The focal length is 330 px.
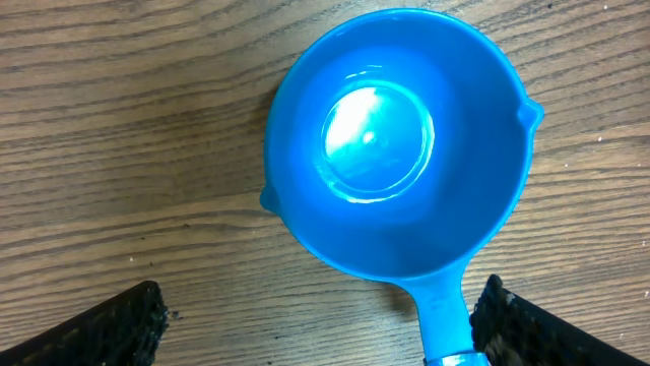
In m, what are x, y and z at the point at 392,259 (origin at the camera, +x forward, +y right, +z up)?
(0.122, 0.024, -0.028)

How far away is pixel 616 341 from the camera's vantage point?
185mm

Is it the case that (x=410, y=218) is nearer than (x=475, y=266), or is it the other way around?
(x=410, y=218)

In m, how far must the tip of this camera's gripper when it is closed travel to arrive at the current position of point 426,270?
0.041

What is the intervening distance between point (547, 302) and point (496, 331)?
4.65 inches

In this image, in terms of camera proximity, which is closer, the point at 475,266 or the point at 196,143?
the point at 196,143

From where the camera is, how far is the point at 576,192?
162mm

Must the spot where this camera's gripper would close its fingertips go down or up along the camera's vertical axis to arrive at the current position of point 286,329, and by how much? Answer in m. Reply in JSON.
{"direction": "down", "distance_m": 0.042}

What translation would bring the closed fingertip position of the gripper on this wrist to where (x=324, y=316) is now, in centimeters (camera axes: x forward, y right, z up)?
(7.5, 0.0, -3.5)

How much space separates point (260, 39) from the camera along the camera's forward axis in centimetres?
13.8

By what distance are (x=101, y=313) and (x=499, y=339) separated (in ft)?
0.318

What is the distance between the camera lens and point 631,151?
0.523 feet

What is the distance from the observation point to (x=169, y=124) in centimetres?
14.4

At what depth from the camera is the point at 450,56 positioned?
0.361 ft

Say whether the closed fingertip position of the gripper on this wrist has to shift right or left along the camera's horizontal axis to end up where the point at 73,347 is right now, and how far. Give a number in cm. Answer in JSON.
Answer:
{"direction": "left", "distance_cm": 4.8}

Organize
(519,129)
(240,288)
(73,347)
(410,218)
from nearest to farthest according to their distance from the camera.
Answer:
(73,347), (519,129), (410,218), (240,288)

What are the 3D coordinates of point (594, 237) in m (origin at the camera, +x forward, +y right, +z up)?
(0.169, 0.139, -0.028)

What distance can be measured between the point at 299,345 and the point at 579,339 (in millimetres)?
138

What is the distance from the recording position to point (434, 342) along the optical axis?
0.121 m

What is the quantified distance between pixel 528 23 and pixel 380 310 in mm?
151

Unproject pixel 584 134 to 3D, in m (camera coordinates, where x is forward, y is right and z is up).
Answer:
(0.156, 0.123, 0.023)

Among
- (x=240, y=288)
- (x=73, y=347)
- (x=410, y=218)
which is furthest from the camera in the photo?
(x=240, y=288)

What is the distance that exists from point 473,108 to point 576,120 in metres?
0.072

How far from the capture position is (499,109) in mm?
110

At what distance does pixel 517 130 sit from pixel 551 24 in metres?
0.075

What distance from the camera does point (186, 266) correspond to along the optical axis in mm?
159

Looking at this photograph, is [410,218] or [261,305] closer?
[410,218]
